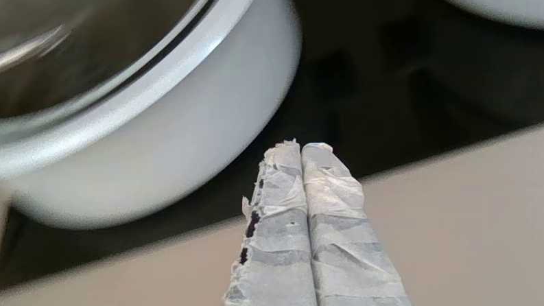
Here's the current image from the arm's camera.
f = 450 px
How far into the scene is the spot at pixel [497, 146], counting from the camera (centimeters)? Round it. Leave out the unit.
31
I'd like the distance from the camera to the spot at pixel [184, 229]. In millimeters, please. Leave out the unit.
347
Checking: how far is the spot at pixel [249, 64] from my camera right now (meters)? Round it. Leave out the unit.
0.35
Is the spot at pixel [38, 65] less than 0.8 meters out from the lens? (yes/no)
yes
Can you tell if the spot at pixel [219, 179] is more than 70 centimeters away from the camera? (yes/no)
no
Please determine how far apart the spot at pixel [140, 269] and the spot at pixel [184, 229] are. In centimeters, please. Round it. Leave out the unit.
5
